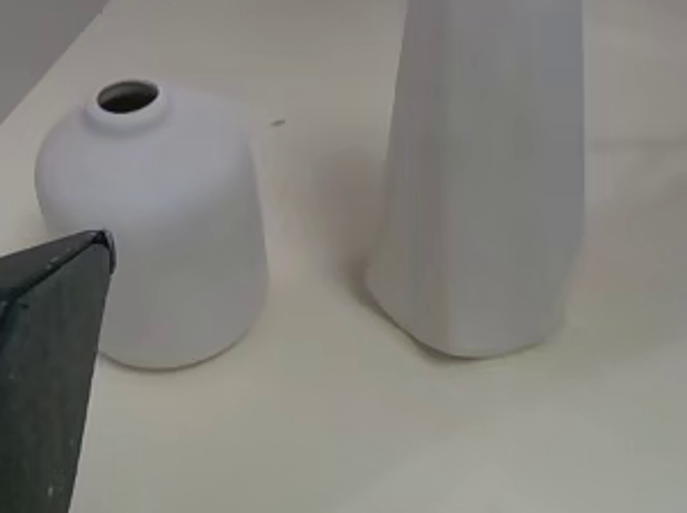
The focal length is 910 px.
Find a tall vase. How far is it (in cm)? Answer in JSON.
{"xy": [487, 140], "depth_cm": 26.0}
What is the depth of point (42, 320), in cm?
8.0
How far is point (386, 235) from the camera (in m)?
0.292
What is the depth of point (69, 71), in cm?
44.7
